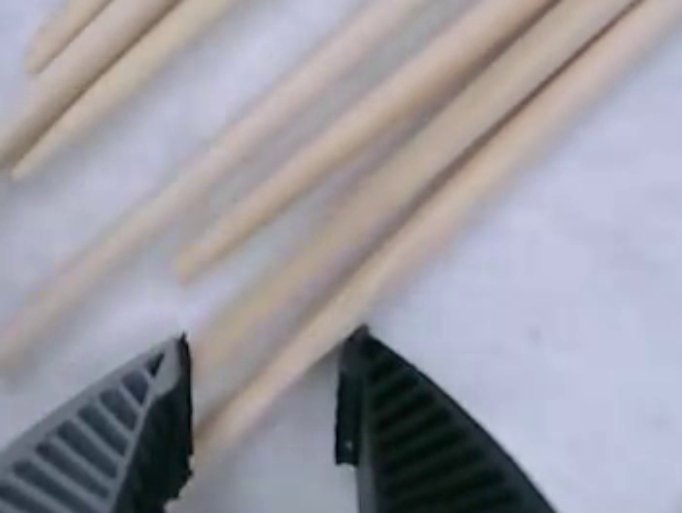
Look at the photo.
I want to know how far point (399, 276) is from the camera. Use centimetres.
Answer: 13
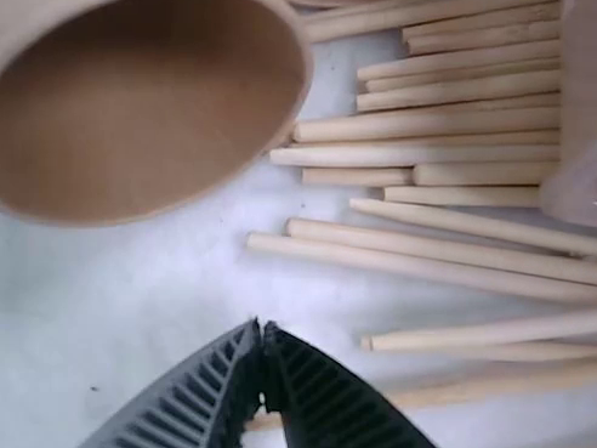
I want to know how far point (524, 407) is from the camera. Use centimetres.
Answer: 15
